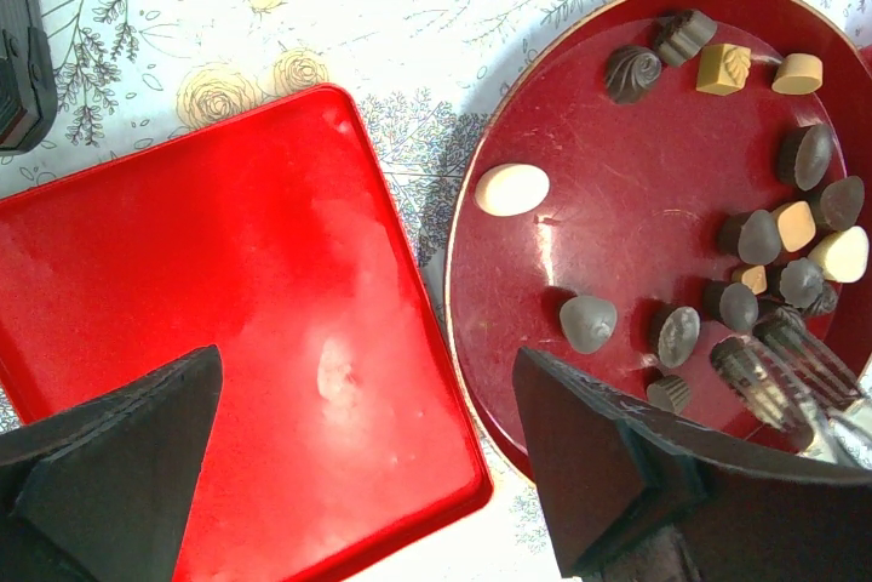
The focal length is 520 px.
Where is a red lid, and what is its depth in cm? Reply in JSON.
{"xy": [221, 241], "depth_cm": 25.4}
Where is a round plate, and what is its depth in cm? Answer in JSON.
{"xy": [660, 164], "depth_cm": 29.8}
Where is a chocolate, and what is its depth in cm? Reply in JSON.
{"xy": [635, 66], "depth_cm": 26.7}
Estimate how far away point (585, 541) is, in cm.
10.1
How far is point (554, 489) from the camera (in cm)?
11.7
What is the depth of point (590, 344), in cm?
28.5
